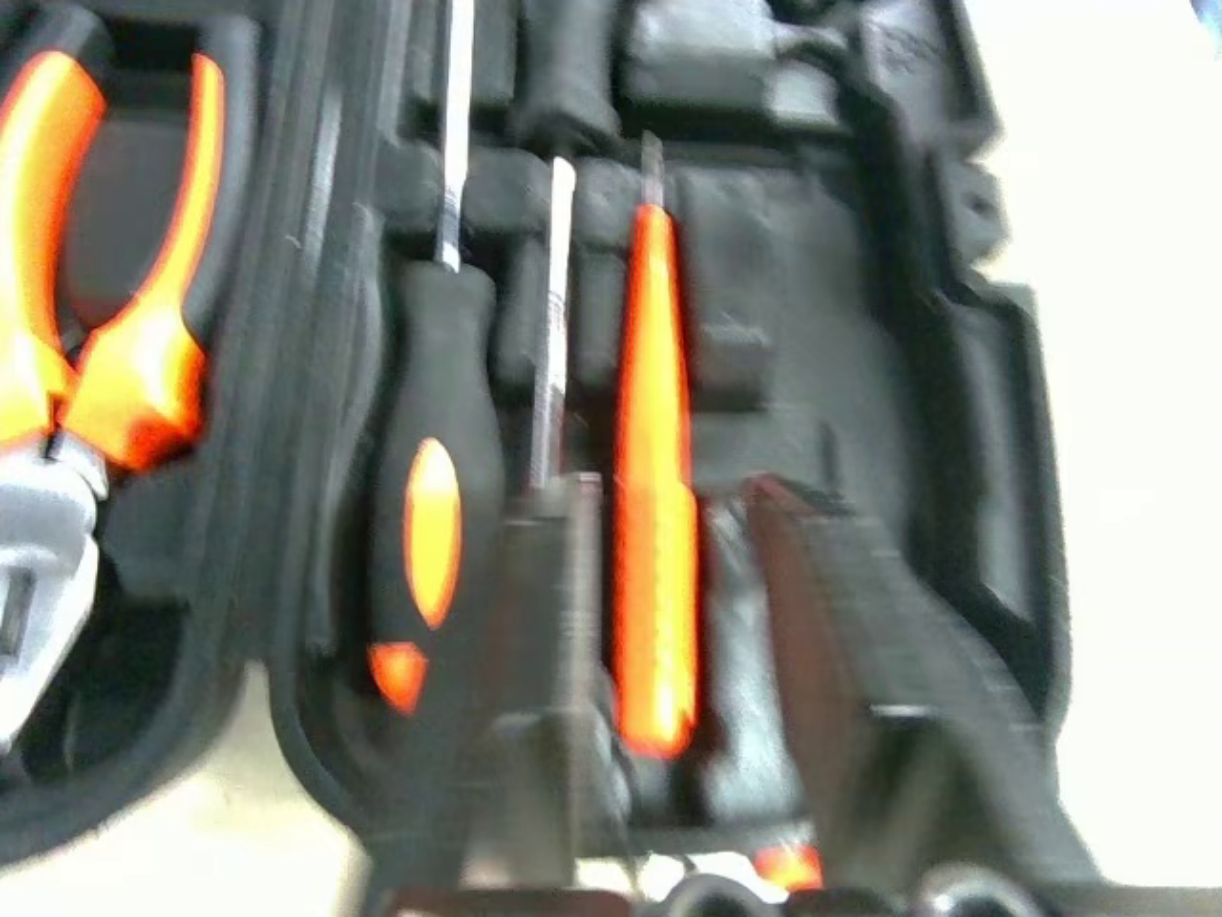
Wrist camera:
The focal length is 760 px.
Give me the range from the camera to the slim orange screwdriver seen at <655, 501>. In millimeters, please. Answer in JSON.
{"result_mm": 135}
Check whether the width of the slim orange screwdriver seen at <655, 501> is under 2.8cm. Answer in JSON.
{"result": true}
